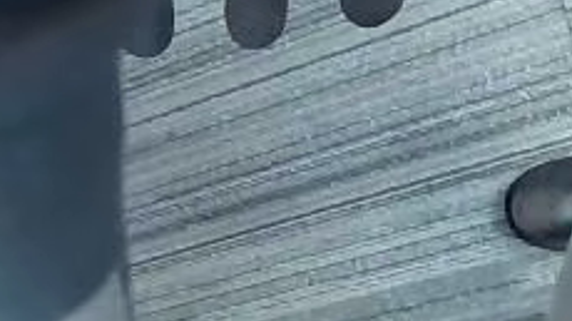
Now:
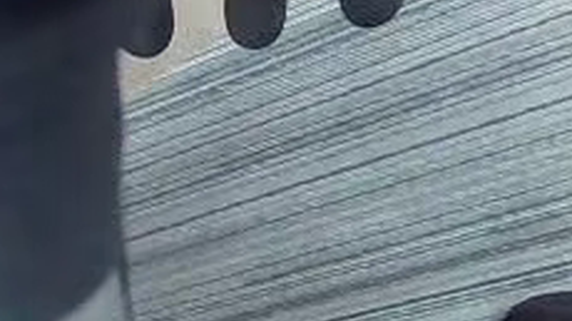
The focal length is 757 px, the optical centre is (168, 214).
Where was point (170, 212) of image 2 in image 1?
hidden
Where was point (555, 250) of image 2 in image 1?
[455, 156]
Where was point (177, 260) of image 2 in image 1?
hidden
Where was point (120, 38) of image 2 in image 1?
on the gripper
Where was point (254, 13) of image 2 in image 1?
on the gripper
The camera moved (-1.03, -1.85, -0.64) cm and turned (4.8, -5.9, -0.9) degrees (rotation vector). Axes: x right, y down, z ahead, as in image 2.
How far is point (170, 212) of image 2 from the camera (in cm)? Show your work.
Same point in image 1: hidden, so can't triangulate
Depth ≈ 68.2 cm
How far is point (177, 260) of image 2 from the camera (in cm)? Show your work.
Same point in image 1: hidden, so can't triangulate
Depth ≈ 67.3 cm
